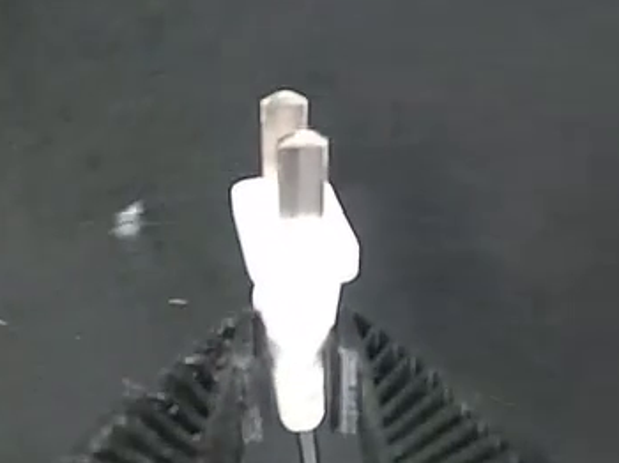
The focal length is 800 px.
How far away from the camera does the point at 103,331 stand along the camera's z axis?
0.20m

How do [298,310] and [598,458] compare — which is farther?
[598,458]

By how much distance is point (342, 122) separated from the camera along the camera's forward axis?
18.6cm

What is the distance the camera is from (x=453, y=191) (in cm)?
19.5

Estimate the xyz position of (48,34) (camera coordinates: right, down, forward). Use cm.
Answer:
(-5.5, -4.1, 17.2)

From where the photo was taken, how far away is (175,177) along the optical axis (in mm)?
186

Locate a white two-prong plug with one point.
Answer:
[292,230]

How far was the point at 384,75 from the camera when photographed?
0.18 meters

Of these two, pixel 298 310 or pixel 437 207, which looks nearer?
pixel 298 310

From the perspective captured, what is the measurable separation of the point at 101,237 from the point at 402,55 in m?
0.08

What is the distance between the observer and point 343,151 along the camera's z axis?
18.8 cm

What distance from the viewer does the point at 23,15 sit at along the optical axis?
0.17m

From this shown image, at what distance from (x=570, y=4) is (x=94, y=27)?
10.7cm

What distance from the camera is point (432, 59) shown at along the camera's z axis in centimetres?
18.4

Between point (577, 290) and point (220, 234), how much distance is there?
0.311 feet

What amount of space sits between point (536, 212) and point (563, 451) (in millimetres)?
74

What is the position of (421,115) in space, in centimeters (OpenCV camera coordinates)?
(2.6, -2.7, 18.8)
